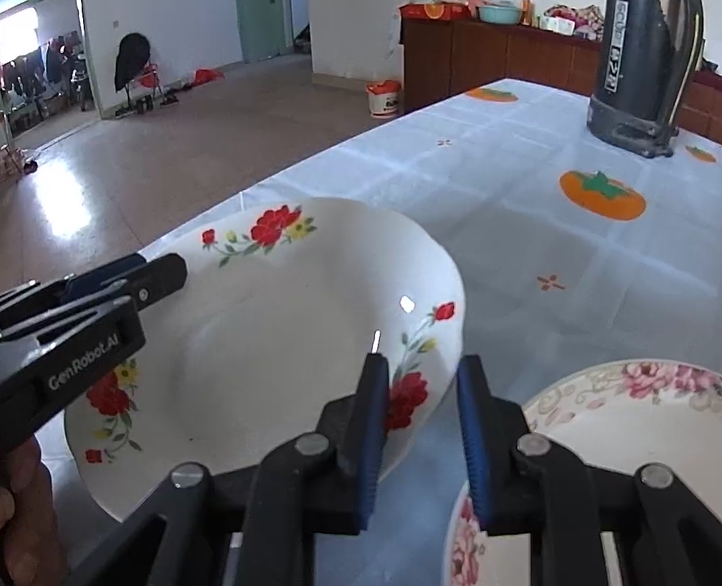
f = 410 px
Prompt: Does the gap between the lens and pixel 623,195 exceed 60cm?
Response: No

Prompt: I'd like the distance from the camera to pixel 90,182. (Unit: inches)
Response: Maybe 101.4in.

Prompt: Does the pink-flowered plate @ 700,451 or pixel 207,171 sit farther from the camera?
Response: Pixel 207,171, I'd say.

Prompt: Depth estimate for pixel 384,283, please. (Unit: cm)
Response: I'd say 17.5cm.

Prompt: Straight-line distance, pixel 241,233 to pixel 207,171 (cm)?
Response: 248.2cm

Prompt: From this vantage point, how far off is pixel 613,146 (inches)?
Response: It's about 16.3in away.

